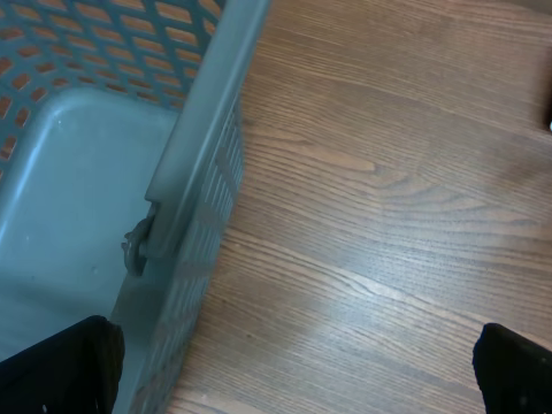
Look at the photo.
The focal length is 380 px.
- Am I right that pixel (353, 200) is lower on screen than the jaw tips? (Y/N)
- N
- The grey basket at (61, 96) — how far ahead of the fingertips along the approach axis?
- 33.7 centimetres
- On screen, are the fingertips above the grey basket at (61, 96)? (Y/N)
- N
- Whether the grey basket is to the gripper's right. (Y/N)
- N
